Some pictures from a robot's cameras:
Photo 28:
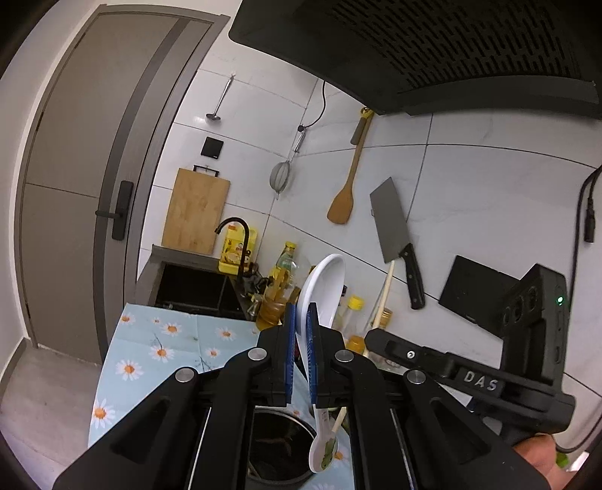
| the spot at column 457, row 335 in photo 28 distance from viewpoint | 0.306 m. |
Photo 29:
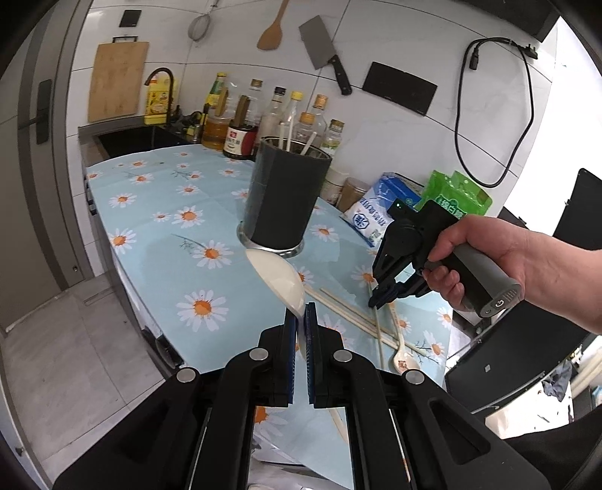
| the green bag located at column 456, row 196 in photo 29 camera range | 0.425 m. |
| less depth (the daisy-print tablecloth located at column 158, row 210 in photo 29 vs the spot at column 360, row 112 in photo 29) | The daisy-print tablecloth located at column 158, row 210 in photo 29. |
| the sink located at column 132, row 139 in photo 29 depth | 0.743 m. |
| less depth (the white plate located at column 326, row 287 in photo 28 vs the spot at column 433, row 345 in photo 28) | The white plate located at column 326, row 287 in photo 28. |
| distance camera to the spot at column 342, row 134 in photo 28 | 0.722 m. |
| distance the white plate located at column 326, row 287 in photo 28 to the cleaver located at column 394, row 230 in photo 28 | 0.366 m. |
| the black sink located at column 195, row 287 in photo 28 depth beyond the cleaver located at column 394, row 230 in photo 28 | 0.534 m. |
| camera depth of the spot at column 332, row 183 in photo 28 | 0.718 m. |
